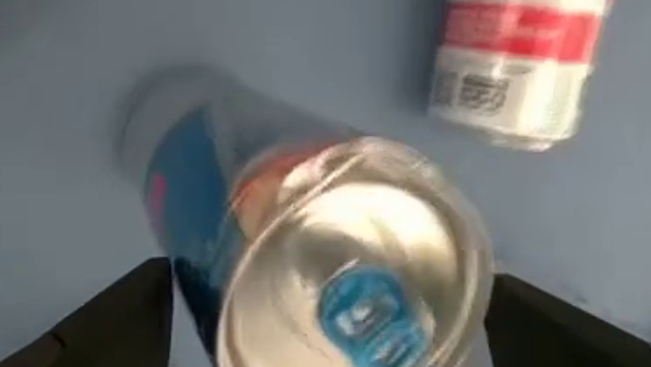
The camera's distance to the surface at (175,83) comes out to 0.20 metres.
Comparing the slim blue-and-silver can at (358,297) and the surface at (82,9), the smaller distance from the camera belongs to the slim blue-and-silver can at (358,297).
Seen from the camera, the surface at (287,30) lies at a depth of 0.21 metres.
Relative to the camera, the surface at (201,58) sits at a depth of 0.20 metres.
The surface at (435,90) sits 0.22 metres from the camera.
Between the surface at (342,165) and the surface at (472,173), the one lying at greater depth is the surface at (472,173).
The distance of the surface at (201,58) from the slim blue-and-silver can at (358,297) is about 0.13 metres.
